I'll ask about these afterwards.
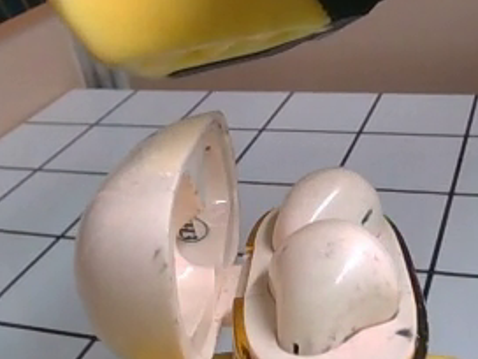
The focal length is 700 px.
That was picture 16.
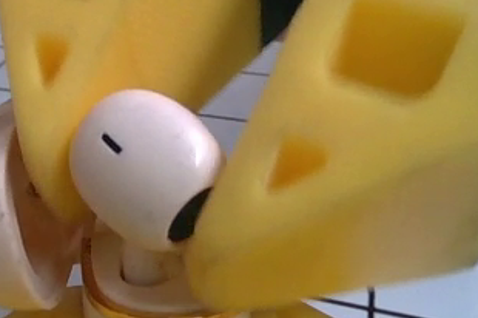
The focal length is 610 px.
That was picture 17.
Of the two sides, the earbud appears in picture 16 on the right.
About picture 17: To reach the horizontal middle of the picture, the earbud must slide right.
